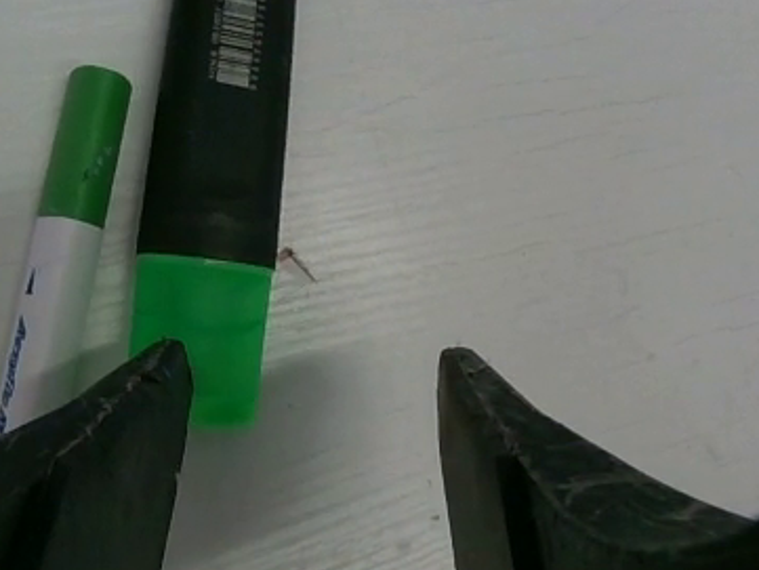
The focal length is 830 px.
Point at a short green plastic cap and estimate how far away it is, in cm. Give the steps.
Location: (202, 339)
Edge pixels: (130, 335), (264, 349)
Apparent size = sqrt((264 - 130)^2 + (349 - 335)^2) = 135 px
Actual size ≈ 2.6 cm
Depth = focal length * actual size / apparent size = 830 * 2.6 / 135 = 16.0 cm
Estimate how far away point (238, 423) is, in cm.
16.0
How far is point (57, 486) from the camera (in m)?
0.085
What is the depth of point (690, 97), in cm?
21.9
